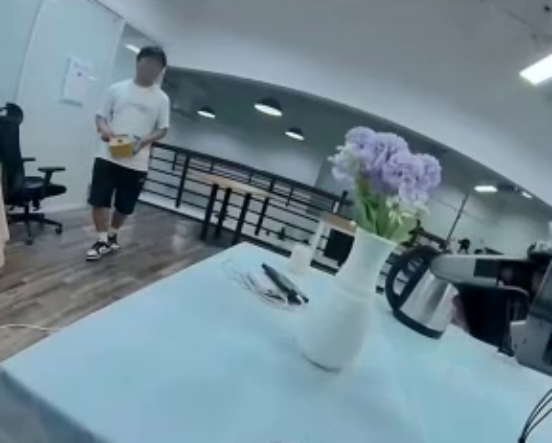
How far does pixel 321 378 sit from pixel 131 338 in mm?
257

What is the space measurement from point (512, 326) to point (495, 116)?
4377 millimetres

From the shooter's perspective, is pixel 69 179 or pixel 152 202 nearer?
pixel 69 179

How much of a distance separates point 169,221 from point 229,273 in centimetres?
351.4

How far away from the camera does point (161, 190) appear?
4.600 m

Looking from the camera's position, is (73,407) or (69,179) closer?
(73,407)

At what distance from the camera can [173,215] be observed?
4.255 metres

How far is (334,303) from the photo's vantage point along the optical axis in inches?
14.77

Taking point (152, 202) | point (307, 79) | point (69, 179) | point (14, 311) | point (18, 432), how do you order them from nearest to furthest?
point (18, 432) < point (14, 311) < point (69, 179) < point (307, 79) < point (152, 202)

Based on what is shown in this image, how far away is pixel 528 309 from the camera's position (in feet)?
0.738

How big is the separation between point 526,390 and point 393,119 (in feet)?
12.343

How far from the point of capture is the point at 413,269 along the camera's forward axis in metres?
0.742

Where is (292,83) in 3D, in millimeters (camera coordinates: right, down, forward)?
(209, -1853, 3907)

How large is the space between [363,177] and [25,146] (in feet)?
10.867

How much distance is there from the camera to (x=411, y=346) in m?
0.570

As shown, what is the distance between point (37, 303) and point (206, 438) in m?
1.799

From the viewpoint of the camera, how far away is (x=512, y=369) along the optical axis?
0.628m

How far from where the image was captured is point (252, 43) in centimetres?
388.4

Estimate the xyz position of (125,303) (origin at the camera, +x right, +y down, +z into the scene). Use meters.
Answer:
(-0.217, 0.109, 0.376)

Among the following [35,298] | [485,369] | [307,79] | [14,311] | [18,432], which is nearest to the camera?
[18,432]

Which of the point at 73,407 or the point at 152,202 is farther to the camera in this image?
the point at 152,202

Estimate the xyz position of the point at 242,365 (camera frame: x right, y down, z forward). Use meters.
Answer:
(-0.043, 0.177, 0.328)

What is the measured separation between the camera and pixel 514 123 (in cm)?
330.6
